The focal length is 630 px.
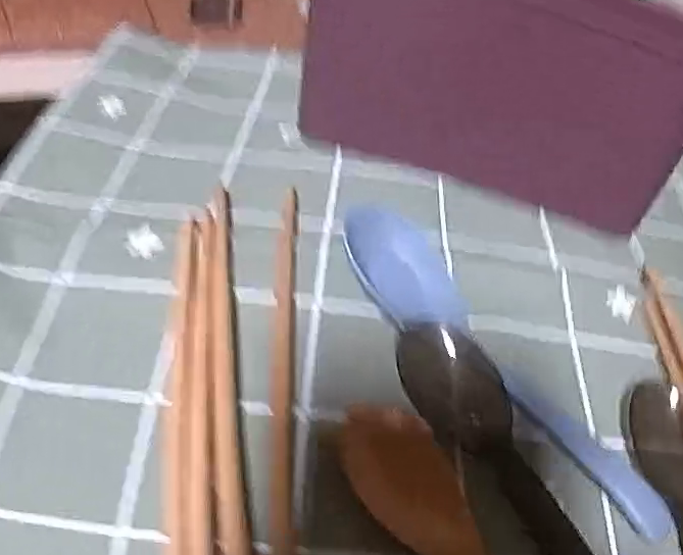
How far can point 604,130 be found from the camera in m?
0.254

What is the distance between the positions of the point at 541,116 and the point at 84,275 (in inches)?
7.77

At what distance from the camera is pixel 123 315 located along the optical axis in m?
0.215

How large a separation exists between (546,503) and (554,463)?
0.061 ft

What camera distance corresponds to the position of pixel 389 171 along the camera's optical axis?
0.300 metres

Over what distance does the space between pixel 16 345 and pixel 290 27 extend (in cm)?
25.5

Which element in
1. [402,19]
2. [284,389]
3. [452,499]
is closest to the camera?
[452,499]

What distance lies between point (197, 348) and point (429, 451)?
82mm

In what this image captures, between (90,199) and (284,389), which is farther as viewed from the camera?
(90,199)

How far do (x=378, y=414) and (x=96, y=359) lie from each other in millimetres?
96

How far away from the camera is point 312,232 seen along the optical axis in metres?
0.259

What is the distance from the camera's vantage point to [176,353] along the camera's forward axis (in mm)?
202

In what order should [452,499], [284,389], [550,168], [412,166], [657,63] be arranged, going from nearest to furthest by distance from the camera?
[452,499]
[284,389]
[657,63]
[550,168]
[412,166]

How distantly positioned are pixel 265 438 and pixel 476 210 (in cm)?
15.3

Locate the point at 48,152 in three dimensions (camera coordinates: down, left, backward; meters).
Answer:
(-0.065, 0.139, -0.273)

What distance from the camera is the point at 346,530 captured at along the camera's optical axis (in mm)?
165

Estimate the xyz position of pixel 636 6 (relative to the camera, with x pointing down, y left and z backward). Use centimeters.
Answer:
(-14.6, -14.0, -27.6)

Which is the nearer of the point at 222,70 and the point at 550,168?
the point at 550,168

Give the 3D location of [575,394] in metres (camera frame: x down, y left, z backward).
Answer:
(0.040, -0.083, -0.210)

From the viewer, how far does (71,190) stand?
0.857 ft

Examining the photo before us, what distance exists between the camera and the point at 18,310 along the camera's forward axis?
8.24 inches

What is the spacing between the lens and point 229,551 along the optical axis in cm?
15.4
